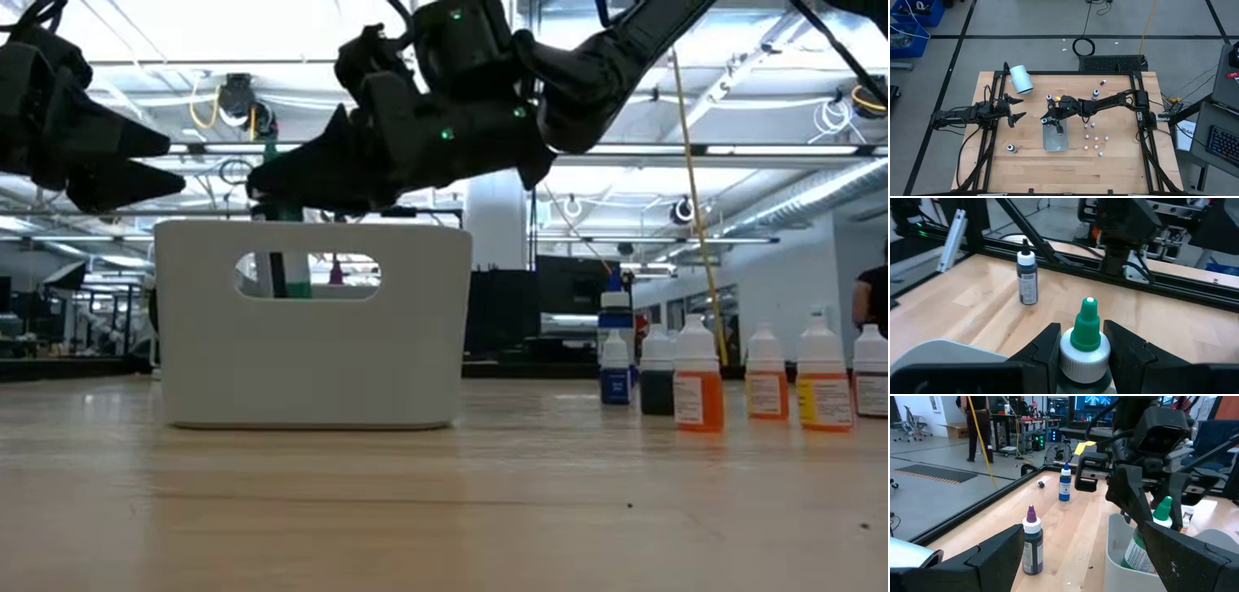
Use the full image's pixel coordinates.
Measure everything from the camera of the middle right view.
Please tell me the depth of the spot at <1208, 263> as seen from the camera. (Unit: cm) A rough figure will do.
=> Roughly 203cm.
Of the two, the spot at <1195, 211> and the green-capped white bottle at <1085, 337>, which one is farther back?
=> The spot at <1195, 211> is deeper.
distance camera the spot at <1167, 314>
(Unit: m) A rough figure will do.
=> It's 0.34m away.
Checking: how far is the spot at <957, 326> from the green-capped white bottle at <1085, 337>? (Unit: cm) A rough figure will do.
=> ~27cm
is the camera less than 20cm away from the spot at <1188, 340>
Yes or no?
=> no
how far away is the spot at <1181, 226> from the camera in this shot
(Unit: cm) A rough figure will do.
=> Its depth is about 21cm.
